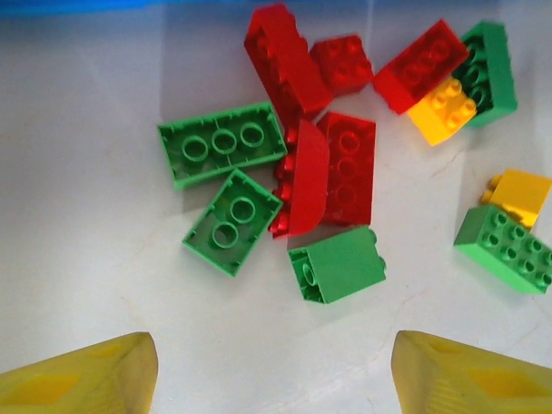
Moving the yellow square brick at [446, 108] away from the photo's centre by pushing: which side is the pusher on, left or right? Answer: Left.
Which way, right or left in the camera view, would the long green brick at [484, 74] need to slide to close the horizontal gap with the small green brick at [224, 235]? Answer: Left.
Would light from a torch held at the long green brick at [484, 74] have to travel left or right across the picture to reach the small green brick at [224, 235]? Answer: Left.
